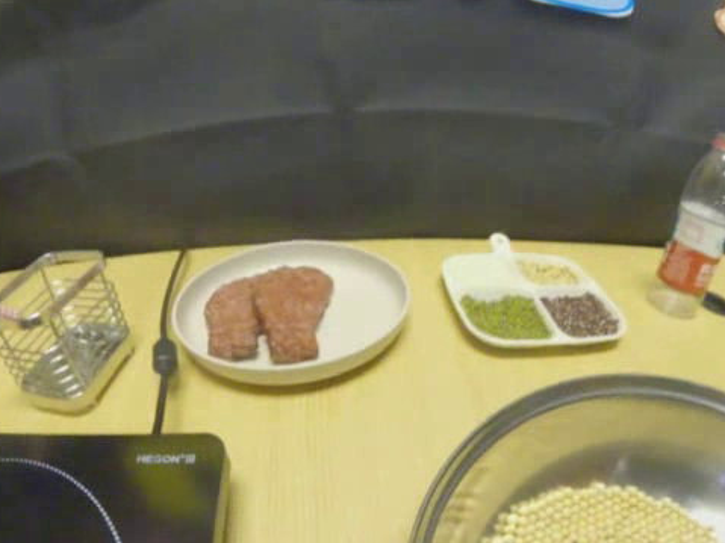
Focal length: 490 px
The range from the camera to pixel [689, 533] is 20.2 cm.
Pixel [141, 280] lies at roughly 52.6 cm from the camera.
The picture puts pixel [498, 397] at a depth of 34.5 cm.
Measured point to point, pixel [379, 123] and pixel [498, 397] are 36.3 cm apart.
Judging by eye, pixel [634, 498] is 23.2 cm from the camera.
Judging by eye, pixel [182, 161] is 53.5 cm from the camera.
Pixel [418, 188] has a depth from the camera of 57.0 cm.
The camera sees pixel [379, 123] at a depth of 53.0 cm.
